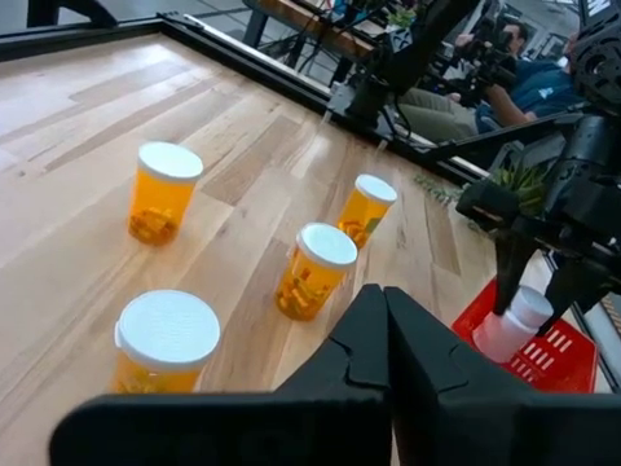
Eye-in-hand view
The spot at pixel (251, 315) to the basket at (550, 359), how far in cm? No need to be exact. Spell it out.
twenty-eight centimetres
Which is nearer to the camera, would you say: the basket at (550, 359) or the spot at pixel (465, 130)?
the basket at (550, 359)
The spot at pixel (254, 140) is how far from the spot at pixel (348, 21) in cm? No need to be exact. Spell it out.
one hundred fifty-six centimetres
